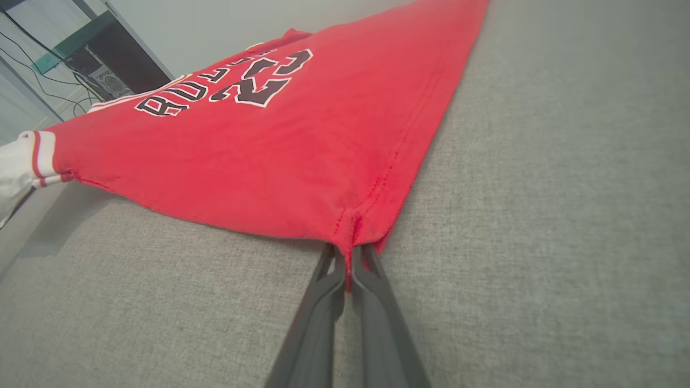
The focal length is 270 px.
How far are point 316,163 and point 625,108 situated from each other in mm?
147

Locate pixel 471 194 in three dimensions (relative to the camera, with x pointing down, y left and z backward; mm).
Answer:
(-9, -54, -114)

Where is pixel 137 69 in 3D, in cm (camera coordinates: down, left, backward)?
(-74.4, 105.1, -130.8)

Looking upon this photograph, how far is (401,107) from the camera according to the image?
15.5 cm

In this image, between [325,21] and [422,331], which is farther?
[325,21]

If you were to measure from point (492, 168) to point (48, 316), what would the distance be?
0.299m

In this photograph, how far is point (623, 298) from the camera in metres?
0.079

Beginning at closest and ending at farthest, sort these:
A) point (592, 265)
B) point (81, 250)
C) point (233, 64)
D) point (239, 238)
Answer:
1. point (592, 265)
2. point (239, 238)
3. point (81, 250)
4. point (233, 64)

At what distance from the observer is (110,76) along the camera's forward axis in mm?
1226

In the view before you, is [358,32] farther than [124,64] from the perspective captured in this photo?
No

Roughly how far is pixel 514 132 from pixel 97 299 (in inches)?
10.17

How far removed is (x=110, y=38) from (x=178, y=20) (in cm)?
96.7

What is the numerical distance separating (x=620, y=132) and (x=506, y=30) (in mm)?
115

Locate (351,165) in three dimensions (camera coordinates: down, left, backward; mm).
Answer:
(-26, -3, -136)

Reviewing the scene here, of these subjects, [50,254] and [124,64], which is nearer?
[50,254]

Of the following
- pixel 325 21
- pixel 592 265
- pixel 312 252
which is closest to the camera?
pixel 592 265

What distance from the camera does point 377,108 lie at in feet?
0.524

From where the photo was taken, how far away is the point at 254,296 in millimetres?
123

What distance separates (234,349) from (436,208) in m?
0.106

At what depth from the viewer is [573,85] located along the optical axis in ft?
0.426

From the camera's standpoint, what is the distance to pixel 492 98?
0.467 feet

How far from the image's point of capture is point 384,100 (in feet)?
0.533

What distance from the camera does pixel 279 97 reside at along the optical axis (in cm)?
21.0
